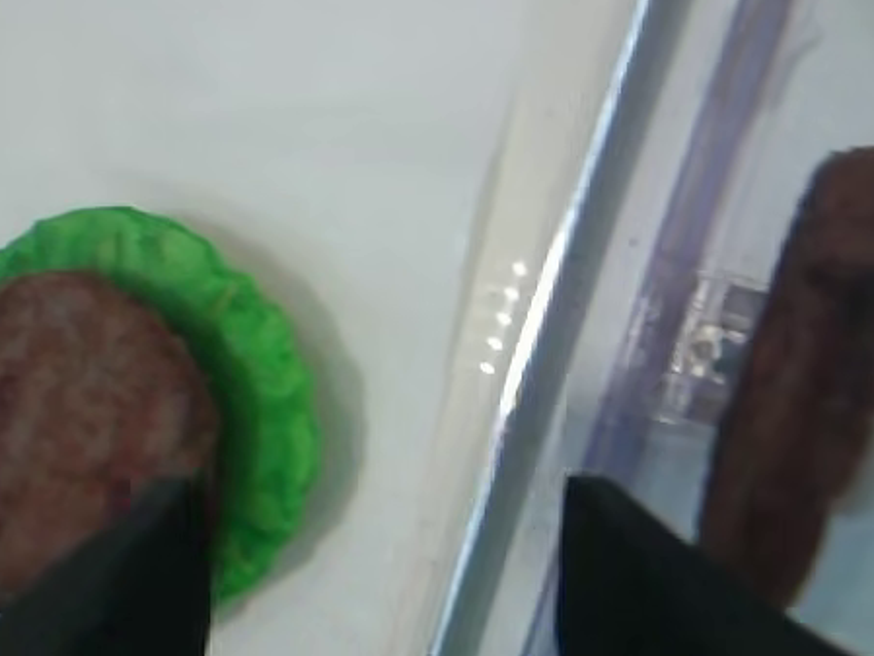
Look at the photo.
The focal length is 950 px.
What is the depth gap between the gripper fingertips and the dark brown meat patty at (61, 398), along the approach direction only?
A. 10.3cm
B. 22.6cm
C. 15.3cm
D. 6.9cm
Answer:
A
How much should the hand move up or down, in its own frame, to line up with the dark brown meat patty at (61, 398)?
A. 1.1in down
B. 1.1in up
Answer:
A
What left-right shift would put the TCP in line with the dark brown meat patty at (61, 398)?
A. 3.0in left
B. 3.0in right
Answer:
A
